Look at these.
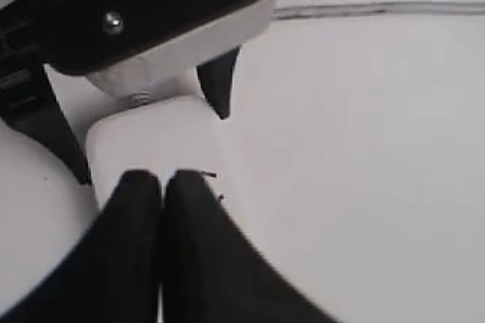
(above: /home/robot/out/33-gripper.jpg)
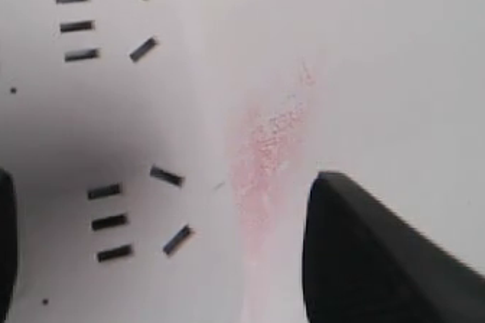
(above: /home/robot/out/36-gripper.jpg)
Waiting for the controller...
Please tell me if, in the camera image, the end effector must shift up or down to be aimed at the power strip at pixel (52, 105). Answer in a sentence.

For pointing at the power strip at pixel (52, 105), the required shift in the wrist image is up.

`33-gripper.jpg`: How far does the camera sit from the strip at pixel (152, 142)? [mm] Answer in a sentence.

The depth of the strip at pixel (152, 142) is 350 mm.

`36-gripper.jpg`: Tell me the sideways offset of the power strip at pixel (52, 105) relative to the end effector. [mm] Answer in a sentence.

The lateral shift required before the jaws line up with the power strip at pixel (52, 105) is 22 mm to the left.

